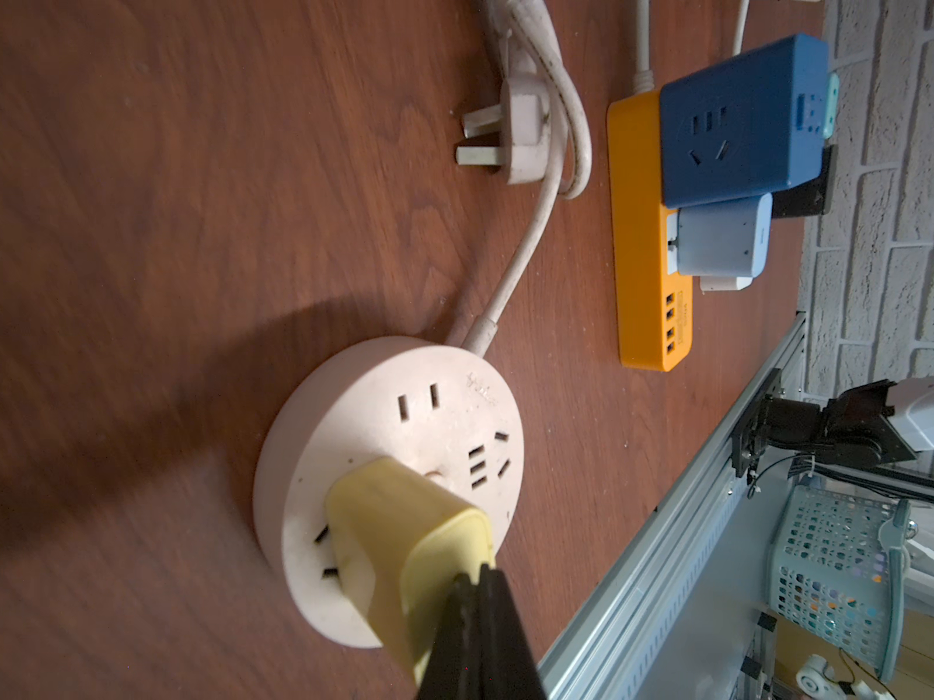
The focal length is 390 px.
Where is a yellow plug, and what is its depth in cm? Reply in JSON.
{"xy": [408, 535], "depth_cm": 8.6}
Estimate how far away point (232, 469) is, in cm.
11.8
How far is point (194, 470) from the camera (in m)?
0.111
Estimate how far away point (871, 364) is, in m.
0.658
